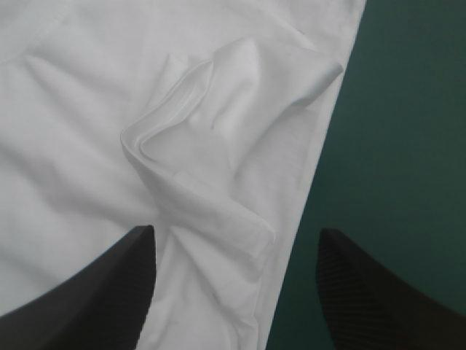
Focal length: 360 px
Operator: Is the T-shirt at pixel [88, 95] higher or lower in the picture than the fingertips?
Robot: higher
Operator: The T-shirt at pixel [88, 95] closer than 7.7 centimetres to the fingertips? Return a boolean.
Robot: false
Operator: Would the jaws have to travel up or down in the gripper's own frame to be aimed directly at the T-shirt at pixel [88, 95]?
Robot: up
